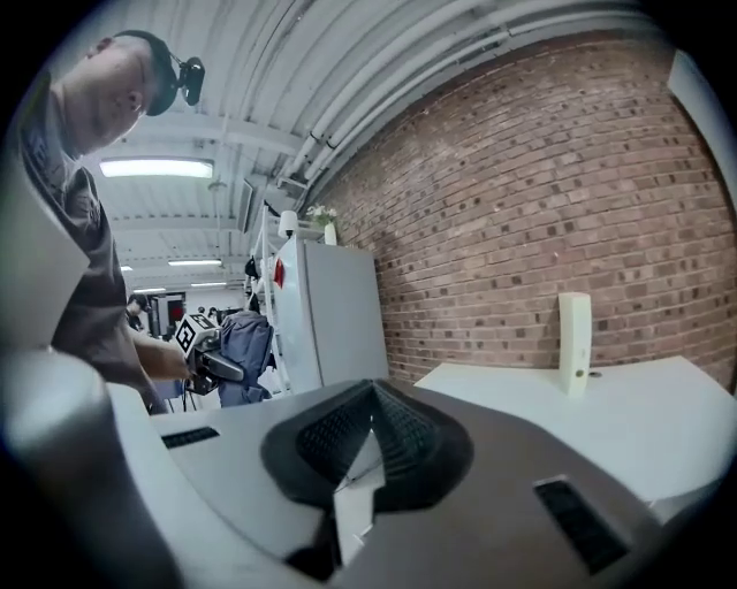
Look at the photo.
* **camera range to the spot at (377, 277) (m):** 1.258
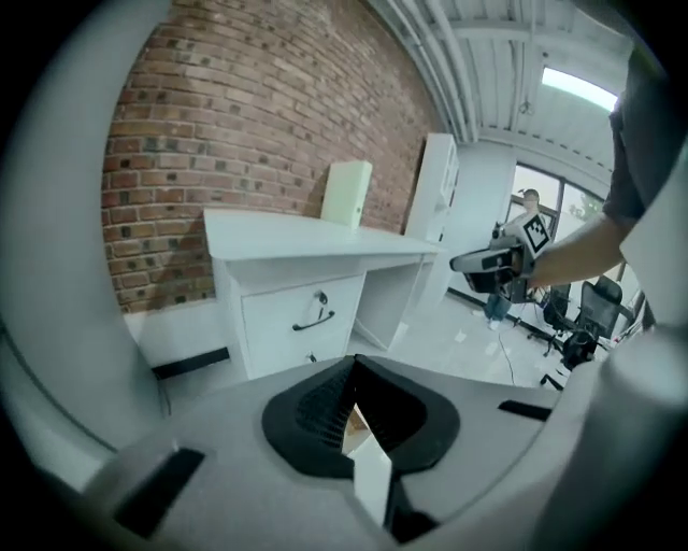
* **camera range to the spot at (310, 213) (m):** 0.851
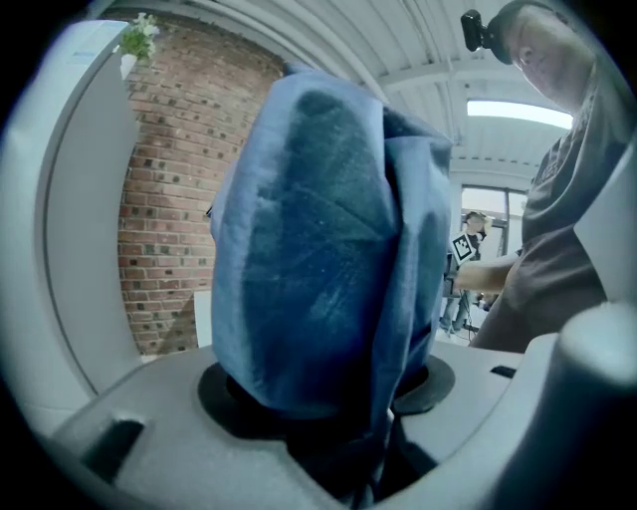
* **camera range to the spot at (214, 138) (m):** 0.581
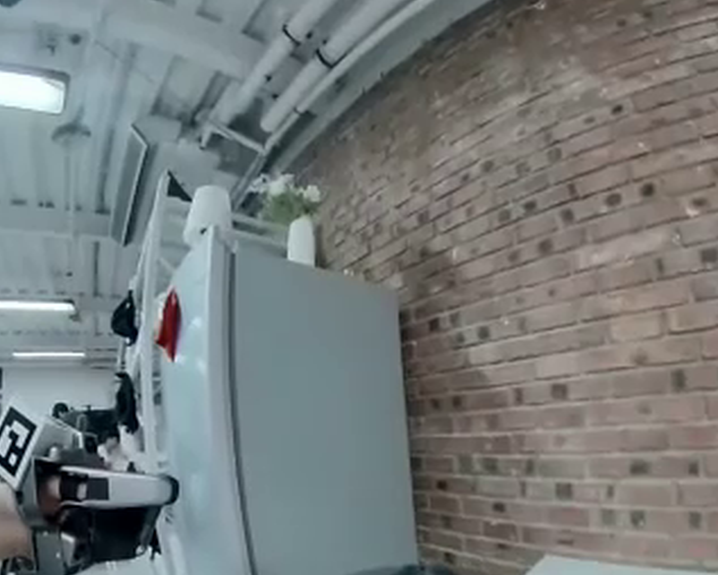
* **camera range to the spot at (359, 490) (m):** 0.729
